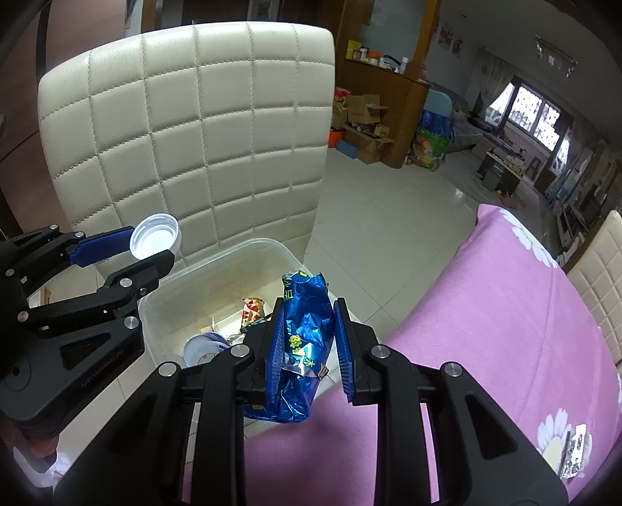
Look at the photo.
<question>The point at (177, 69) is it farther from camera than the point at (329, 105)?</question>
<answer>nope</answer>
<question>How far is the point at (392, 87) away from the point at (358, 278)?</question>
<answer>162.8 cm</answer>
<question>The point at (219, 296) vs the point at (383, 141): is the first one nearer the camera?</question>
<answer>yep</answer>
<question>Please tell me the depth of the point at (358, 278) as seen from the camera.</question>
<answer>116.0 cm</answer>
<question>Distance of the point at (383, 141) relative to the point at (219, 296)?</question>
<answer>190.0 cm</answer>
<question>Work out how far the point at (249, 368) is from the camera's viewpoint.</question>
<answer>7.0 cm</answer>
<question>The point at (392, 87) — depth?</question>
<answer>159.2 cm</answer>
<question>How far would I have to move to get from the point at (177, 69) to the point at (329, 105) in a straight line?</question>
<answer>21.6 cm</answer>
